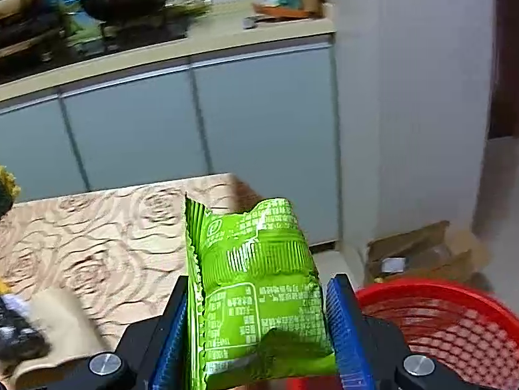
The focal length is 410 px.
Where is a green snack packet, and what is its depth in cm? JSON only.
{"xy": [257, 322], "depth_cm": 9.9}
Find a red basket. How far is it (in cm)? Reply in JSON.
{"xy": [449, 322], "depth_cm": 34.5}
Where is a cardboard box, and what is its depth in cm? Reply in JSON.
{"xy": [441, 250], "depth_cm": 103.1}
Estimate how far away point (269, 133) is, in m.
1.135
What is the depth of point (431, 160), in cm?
95.1
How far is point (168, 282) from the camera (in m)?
0.382
